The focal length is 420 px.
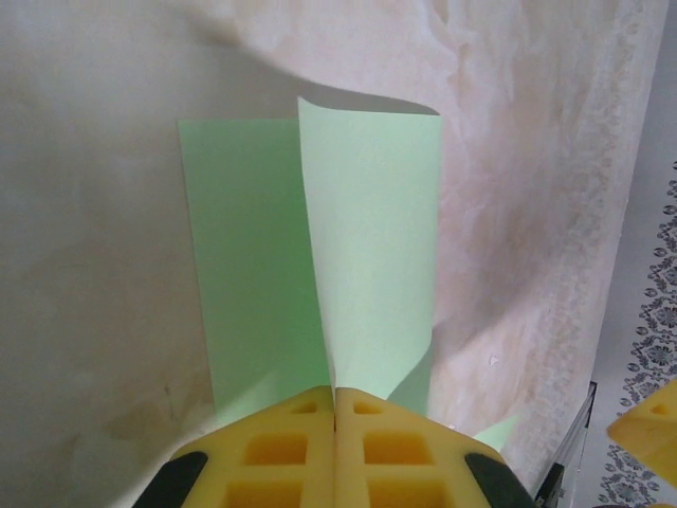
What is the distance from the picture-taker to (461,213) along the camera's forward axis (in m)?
0.172

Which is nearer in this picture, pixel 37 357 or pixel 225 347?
pixel 37 357

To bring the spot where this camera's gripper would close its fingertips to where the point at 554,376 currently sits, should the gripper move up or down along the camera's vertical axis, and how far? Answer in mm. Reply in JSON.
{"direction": "down", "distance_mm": 78}

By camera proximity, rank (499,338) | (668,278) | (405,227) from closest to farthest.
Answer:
(405,227) < (499,338) < (668,278)

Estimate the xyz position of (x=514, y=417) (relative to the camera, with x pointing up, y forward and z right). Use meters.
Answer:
(-0.118, 0.306, 0.136)

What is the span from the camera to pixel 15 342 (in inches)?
2.49

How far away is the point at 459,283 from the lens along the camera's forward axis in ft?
0.602

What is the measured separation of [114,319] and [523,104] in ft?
0.663

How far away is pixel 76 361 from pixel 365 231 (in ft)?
0.265

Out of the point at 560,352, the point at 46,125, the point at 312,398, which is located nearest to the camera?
the point at 46,125

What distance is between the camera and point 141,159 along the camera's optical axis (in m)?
0.072

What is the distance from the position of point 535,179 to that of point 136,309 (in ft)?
0.746

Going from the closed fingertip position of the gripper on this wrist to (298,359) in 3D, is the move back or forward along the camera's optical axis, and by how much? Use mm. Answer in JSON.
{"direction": "forward", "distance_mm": 19}

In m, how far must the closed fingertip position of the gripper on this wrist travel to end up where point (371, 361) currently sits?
0.048

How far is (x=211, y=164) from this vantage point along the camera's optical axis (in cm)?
8.3

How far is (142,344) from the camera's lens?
0.079m

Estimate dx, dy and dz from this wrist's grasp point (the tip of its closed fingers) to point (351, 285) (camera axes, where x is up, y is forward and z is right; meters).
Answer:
(0.026, 0.031, 0.005)

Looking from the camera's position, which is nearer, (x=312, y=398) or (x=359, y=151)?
(x=312, y=398)

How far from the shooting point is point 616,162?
422 millimetres

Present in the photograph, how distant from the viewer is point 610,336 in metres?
0.627

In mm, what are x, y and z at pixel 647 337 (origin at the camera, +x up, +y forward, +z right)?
(-116, 599, 460)

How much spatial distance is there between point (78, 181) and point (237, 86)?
36 millimetres

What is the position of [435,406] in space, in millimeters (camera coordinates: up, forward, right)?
(-68, 190, 47)

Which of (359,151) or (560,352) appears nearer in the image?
(359,151)

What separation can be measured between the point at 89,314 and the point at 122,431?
0.025 meters

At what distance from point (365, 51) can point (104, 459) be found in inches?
4.38

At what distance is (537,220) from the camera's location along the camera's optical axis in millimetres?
255
